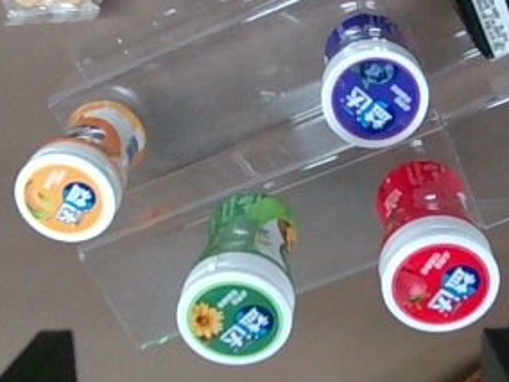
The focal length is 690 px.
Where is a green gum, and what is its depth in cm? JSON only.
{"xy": [239, 293], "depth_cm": 32.3}
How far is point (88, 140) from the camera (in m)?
0.388
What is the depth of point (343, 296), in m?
0.597
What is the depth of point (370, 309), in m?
0.602
